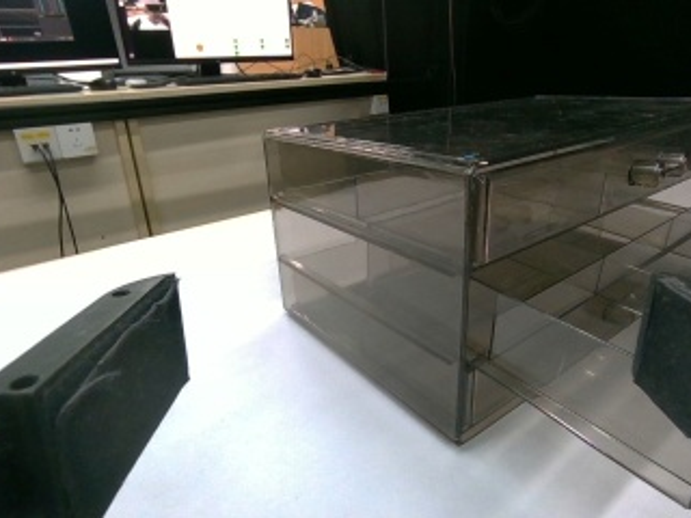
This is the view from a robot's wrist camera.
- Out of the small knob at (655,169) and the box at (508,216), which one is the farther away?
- It's the small knob.
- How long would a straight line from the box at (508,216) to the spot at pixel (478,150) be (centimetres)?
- They're about 2.5 cm apart.
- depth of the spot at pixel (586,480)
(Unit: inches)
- 6.3 in from the camera.
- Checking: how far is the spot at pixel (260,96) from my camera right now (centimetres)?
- 122.1 cm from the camera.
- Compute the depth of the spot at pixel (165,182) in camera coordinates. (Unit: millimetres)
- Approximately 1162 mm.
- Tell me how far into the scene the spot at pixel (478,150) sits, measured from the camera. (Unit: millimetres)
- About 159 mm.
